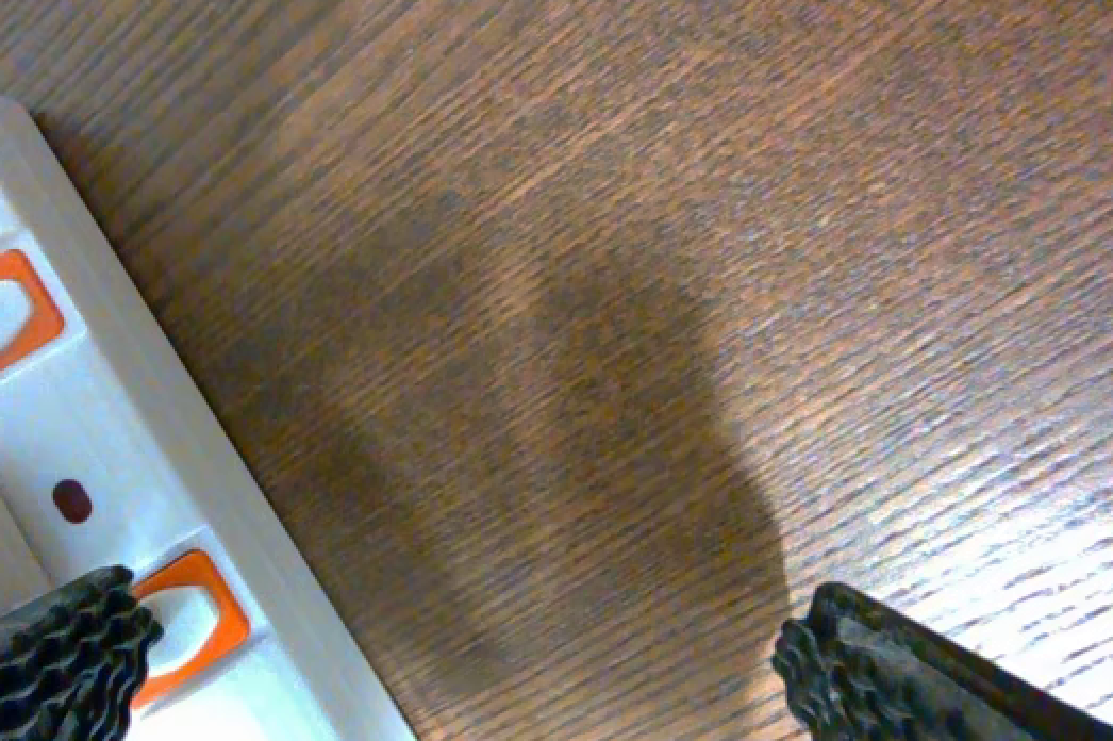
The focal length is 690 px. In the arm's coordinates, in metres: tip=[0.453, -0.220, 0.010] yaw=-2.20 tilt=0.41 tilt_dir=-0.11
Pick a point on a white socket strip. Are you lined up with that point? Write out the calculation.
White socket strip: pixel (90, 414)
Where the gripper would land: (499, 561)
Gap right in the picture ≈ -0.058 m
Gap up in the picture ≈ 0.025 m
Picture right, in the arm's axes = (cos(yaw), sin(yaw)) = (cos(-2.20), sin(-2.20)) = (-0.589, -0.808)
Picture up, in the arm's axes = (-sin(yaw), cos(yaw)) = (0.808, -0.589)
Move = gap right × picture right + gap up × picture up = -0.058 × (-0.589, -0.808) + 0.025 × (0.808, -0.589) = (0.054, 0.032) m
Goal = tip + move = (0.453, -0.220) + (0.054, 0.032) = (0.507, -0.188) m
Distance to move = √(0.054² + 0.032²) = 0.063 m
Lined up (within 0.02 m)? 0.063 ≥ 0.02, so no
